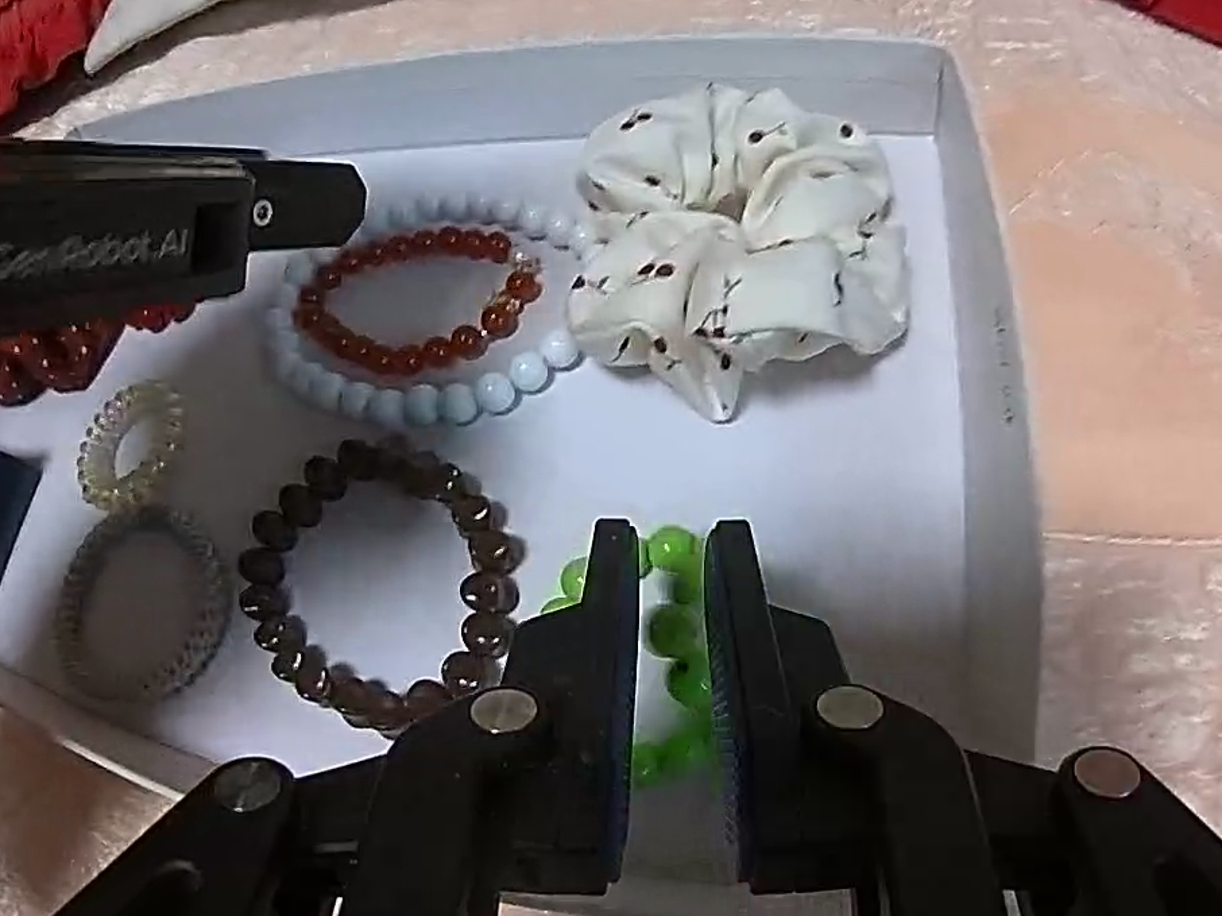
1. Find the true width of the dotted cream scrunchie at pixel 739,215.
7 cm
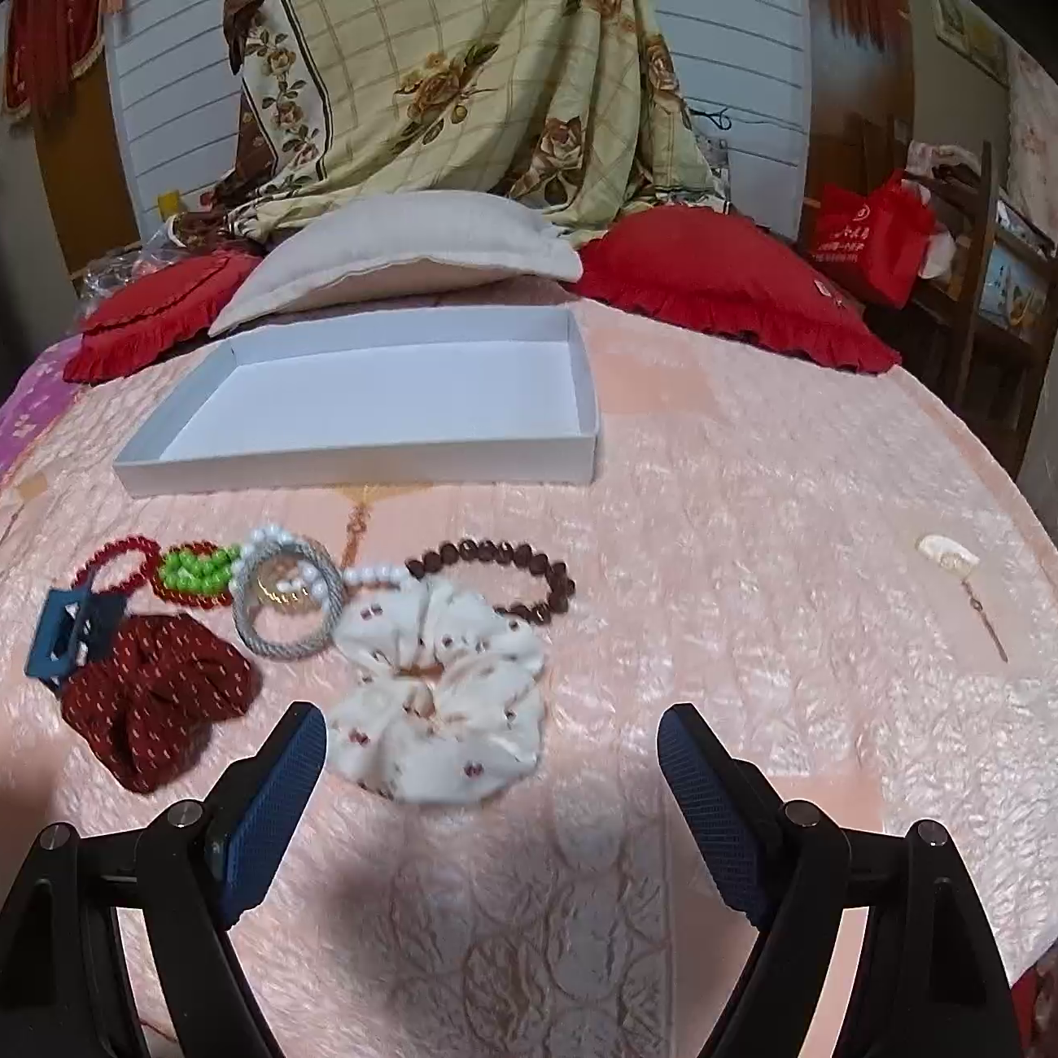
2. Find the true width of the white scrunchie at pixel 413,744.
7 cm
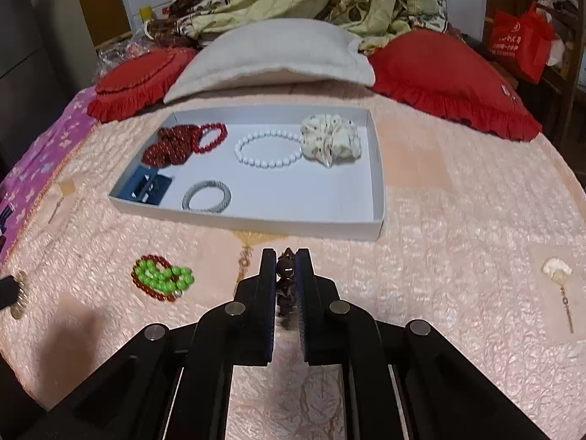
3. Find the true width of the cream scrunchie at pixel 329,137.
8 cm
